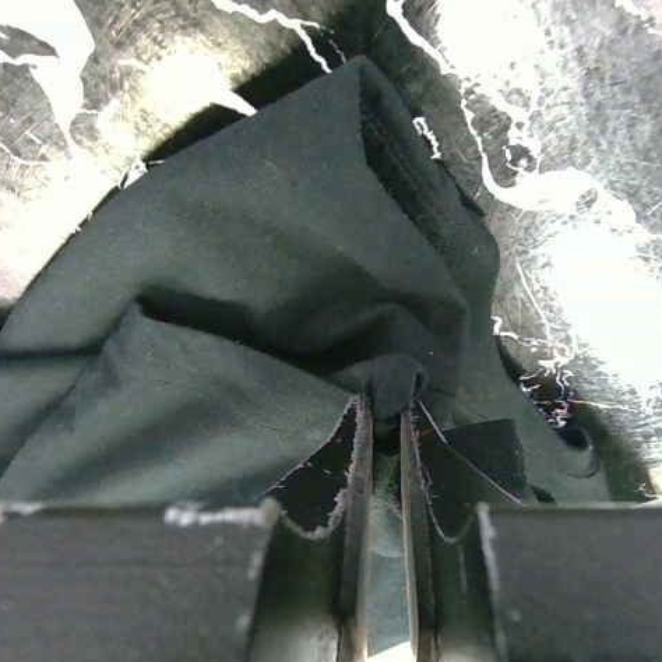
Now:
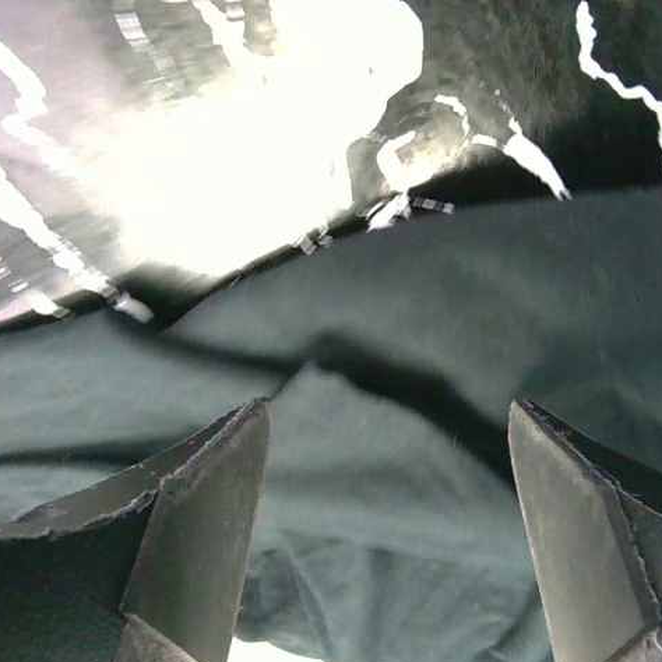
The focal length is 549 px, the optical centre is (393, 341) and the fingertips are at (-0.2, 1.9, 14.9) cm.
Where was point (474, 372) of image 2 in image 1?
[255, 297]
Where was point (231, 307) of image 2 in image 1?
[35, 307]
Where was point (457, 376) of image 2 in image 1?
[245, 305]
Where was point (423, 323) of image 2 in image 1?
[191, 259]
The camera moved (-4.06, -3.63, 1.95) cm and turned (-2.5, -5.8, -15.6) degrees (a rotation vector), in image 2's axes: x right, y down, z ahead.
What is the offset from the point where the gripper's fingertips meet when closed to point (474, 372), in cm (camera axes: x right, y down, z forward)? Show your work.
In image 1: (255, 297)
Lens distortion: small
With the camera's turn undone = (255, 297) rotated by (2.5, 5.8, 15.6) degrees = (331, 246)
Disparity in x = 331 - 474 = -143 px
Pixels from centre = 331 - 393 = -62 px
Depth = (focal length * move right - pixels from centre * move ahead) / disparity = (549 * (-4.06) - (-62) * 1.95) / (-143) = (-2228.94 - (-120.9)) / (-143) = -2108.04 / (-143) = 14.7 cm
Right of the camera = (x - centre x) * depth / focal length = (474 - 393) * 14.7 / 549 = 2.2 cm
Down from the camera = (y - centre y) * depth / focal length = (372 - 341) * 14.7 / 549 = 0.8 cm
From the fingertips = (right, down, depth) - fingertips = (2.2, 0.8, 14.7) - (-0.2, 1.9, 14.9) = (2.4, -1.1, -0.2) cm
Between the fingers? maybe
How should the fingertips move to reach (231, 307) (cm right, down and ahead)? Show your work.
In image 1: (35, 307)
Lens distortion: small
With the camera's turn undone = (35, 307) rotated by (2.5, 5.8, 15.6) degrees = (131, 202)
Disparity in y = 202 - 307 = -105 px
Pixels from centre = 202 - 341 = -139 px
Depth = (focal length * move down - pixels from centre * move ahead) / disparity = (549 * (-3.63) - (-139) * 1.95) / (-105) = (-1992.87 - (-271.05)) / (-105) = -1721.82 / (-105) = 16.4 cm
Right of the camera = (x - centre x) * depth / focal length = (231 - 393) * 16.4 / 549 = -4.8 cm
Down from the camera = (y - centre y) * depth / focal length = (307 - 341) * 16.4 / 549 = -1.0 cm
From the fingertips = (right, down, depth) - fingertips = (-4.8, -1.0, 16.4) - (-0.2, 1.9, 14.9) = (-4.6, -2.9, 1.5) cm
Between the fingers? no
